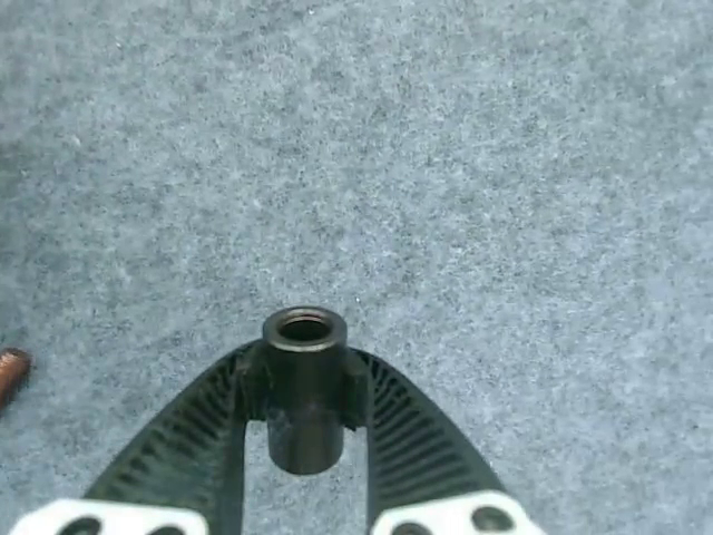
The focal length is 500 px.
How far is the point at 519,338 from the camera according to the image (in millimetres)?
160

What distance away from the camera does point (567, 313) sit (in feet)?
0.526

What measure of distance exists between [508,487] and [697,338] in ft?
0.247

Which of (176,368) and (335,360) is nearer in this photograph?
(335,360)

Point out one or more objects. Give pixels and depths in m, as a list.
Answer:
- black sleeve (304, 390): 0.109 m

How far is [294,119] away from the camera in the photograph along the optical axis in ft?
0.536

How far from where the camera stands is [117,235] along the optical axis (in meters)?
0.162

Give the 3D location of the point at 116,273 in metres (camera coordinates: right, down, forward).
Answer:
(-0.074, 0.004, 0.162)

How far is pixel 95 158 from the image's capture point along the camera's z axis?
0.163 m

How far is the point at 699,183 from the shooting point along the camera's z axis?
16.1 centimetres

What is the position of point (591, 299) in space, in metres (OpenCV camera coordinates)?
(0.076, 0.012, 0.160)

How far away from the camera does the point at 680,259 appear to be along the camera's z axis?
0.160 meters

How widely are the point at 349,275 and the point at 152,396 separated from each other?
0.073 meters

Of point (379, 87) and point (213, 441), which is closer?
point (213, 441)

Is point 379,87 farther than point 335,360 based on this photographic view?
Yes

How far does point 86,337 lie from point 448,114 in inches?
5.31

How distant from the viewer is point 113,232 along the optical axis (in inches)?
6.40

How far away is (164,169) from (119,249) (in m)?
0.029
